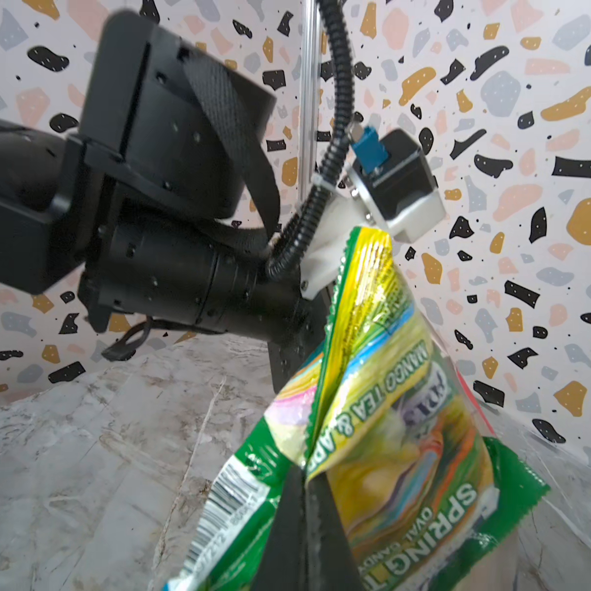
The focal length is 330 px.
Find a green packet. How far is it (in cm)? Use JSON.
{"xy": [370, 417], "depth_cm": 9.2}
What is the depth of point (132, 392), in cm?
57.9
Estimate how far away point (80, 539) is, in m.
0.382
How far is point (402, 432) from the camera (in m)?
0.096
